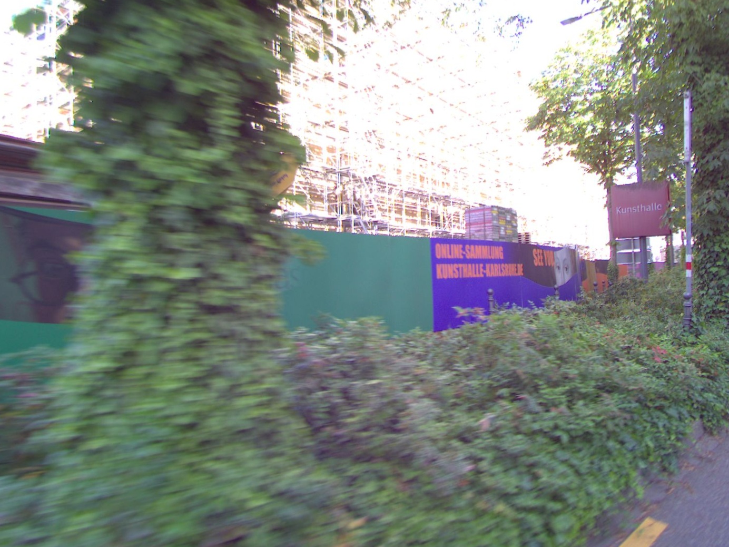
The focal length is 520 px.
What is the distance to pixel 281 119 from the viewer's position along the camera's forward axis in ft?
7.97

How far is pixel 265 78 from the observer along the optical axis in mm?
2181

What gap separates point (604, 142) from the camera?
1843 cm

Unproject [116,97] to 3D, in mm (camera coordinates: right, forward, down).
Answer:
(-950, 2073, -652)

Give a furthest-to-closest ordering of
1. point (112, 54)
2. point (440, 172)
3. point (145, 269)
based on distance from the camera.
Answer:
point (440, 172) > point (145, 269) > point (112, 54)

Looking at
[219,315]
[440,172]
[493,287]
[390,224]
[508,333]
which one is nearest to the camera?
[219,315]

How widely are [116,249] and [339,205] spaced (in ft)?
81.1

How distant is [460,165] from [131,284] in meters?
31.6

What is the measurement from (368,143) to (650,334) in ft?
56.8

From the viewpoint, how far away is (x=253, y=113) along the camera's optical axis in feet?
7.77

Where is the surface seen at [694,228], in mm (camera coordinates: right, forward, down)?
(5242, 7882, -672)

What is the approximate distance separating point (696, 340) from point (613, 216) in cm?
815

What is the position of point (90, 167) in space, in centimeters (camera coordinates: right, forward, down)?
(-102, 205, -39)

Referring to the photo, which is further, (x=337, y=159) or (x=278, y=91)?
(x=337, y=159)

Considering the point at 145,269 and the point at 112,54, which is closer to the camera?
the point at 112,54

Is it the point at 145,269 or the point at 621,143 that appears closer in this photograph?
the point at 145,269

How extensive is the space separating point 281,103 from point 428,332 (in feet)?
19.1

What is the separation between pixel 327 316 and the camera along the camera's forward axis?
6.66 m

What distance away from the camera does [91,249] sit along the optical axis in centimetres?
196

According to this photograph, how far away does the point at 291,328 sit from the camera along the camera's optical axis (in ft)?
20.4

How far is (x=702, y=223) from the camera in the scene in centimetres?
777

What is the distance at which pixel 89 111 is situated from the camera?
2.02 m

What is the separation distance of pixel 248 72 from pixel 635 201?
45.0 feet
